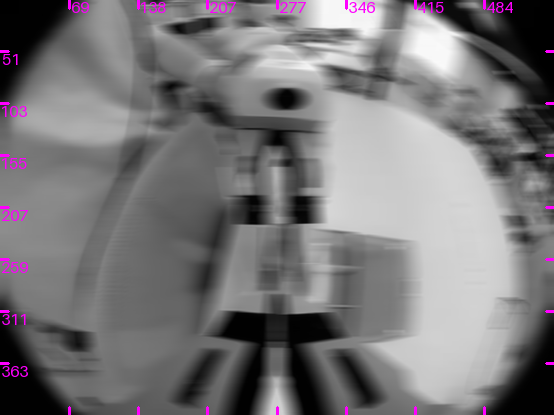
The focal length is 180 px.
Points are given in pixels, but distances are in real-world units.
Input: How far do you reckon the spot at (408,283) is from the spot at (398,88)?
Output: That's roughly 4.317 meters.
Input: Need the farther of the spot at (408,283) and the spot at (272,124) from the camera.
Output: I think the spot at (408,283).
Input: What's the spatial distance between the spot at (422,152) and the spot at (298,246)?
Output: Straight line: 0.574 meters.
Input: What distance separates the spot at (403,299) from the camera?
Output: It's roughly 0.217 meters from the lens.
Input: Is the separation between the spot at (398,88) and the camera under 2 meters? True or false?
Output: false
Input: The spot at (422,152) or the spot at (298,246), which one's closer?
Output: The spot at (298,246).
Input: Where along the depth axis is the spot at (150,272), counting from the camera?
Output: About 0.208 meters.
